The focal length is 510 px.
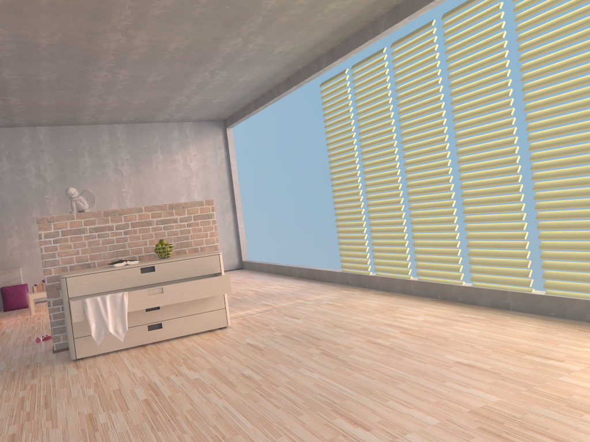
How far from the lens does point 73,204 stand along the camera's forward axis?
4.09 metres

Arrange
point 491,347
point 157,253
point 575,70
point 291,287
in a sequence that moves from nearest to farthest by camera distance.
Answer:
point 491,347 < point 575,70 < point 157,253 < point 291,287

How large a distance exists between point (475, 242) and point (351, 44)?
7.54ft

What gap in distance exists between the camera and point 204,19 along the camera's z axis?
4077 millimetres

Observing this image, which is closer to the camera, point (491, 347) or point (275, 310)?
point (491, 347)

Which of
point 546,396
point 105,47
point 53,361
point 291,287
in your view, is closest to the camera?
point 546,396

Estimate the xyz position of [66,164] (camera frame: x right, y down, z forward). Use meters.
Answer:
(-3.29, -0.82, 7.36)

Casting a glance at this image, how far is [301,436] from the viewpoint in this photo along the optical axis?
1.99m

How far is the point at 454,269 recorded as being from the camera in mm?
4062

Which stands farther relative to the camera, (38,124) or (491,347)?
(38,124)

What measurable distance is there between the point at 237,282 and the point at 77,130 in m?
3.27

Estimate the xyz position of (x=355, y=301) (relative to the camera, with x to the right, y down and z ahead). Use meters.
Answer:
(0.54, 0.72, 4.54)

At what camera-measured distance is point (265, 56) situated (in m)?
5.21

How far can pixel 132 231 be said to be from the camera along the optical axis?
422 centimetres

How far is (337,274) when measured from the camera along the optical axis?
566cm

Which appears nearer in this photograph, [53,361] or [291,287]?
[53,361]

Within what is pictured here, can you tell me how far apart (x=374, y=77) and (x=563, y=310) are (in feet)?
8.53

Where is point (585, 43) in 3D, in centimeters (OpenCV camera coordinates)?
(166, -102, 292)

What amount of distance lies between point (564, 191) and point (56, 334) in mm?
3741

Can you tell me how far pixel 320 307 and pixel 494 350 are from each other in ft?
6.30

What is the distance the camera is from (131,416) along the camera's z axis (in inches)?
95.2

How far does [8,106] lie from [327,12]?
404cm

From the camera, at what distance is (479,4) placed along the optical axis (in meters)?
3.56
